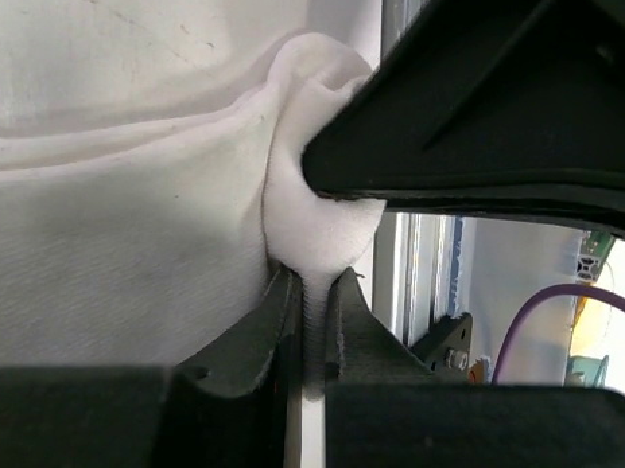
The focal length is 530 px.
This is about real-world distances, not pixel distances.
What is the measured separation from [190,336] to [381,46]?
0.124 meters

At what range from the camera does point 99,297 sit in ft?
0.380

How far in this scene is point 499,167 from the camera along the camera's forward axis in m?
0.119

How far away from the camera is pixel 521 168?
0.114 metres

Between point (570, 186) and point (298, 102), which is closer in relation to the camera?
point (570, 186)

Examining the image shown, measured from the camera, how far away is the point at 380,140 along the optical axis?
0.137 meters

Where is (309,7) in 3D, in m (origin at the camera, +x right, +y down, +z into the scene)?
(-0.001, -0.067, 0.152)

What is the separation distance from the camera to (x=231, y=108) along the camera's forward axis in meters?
0.134

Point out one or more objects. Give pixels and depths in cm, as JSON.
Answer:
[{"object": "white sock", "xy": [117, 237], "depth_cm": 11.6}]

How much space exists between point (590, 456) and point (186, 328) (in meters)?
0.119

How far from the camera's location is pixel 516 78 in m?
0.120

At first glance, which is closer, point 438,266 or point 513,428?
point 513,428

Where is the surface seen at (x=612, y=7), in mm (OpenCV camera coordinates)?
(59, -45, 98)

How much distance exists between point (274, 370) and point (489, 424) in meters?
0.052

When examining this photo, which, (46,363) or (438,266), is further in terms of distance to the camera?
(438,266)

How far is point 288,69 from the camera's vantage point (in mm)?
145

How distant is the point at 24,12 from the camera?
0.092 metres

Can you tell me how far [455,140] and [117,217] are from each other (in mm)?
80
